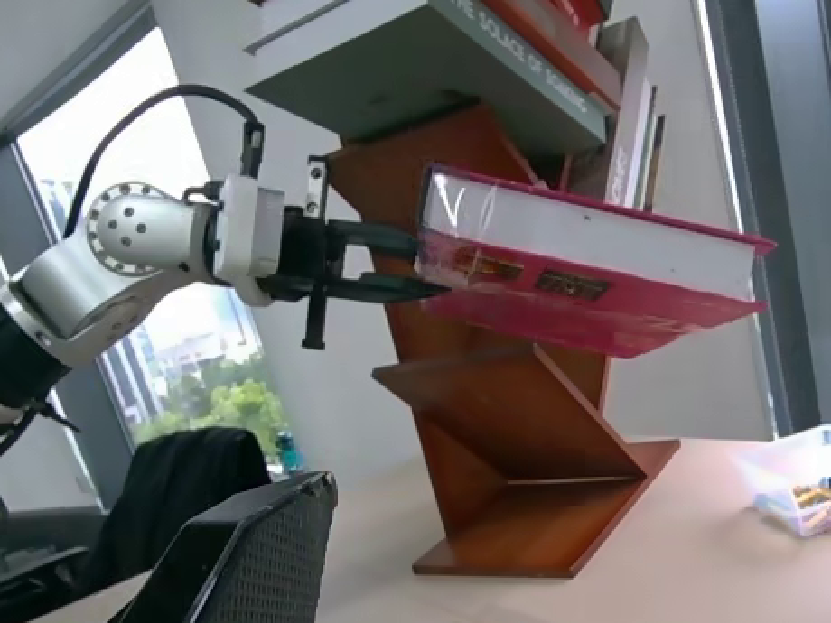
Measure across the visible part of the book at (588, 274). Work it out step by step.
Actual span ≈ 17.7 cm
Endpoints: (418, 236), (756, 313)
Apparent span = √((756 − 418)² + (313 − 236)²) = 347 px
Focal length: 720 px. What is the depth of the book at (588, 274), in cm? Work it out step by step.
Depth = focal length × actual span / apparent span = 720 × 17.7 / 347 = 36.7 cm
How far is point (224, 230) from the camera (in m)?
0.366
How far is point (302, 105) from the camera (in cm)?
46.1
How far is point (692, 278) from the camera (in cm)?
35.0
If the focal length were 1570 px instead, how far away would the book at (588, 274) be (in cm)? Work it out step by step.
Depth = focal length × actual span / apparent span = 1570 × 17.7 / 347 = 80.1 cm
